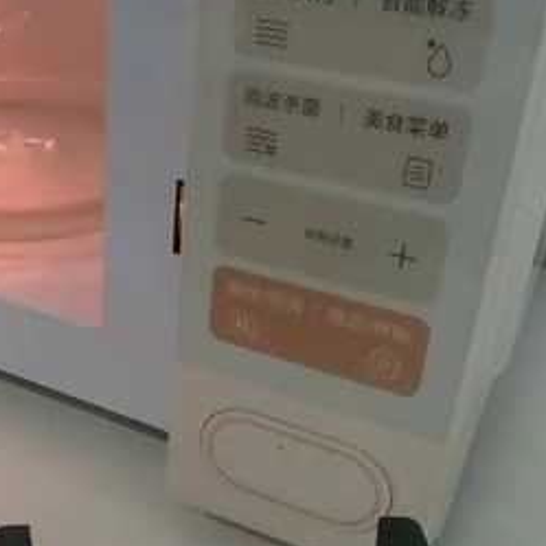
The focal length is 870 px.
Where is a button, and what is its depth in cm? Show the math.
Position in the image: (297, 470)
Opposite edges: (205, 432), (388, 506)
Apparent size = sqrt((388 - 205)^2 + (506 - 432)^2) = 197 px
Actual size ≈ 5.6 cm
Depth = focal length * actual size / apparent size = 870 * 5.6 / 197 = 24.7 cm
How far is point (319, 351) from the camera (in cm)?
23.0
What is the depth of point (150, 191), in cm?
24.0
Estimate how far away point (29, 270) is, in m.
0.343
